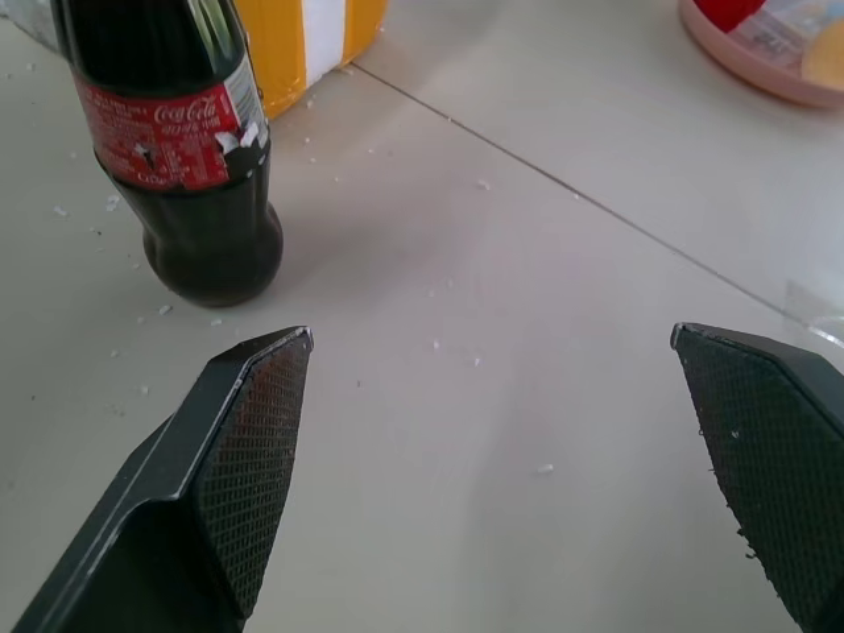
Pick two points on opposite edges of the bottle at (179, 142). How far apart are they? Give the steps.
Actual span ≈ 5.4 cm
Edges: (100, 163), (266, 120)
Apparent span = √((266 - 100)² + (163 - 120)²) = 171 px
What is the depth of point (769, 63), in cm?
38.6
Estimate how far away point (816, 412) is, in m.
0.064
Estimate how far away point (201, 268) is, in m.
0.210
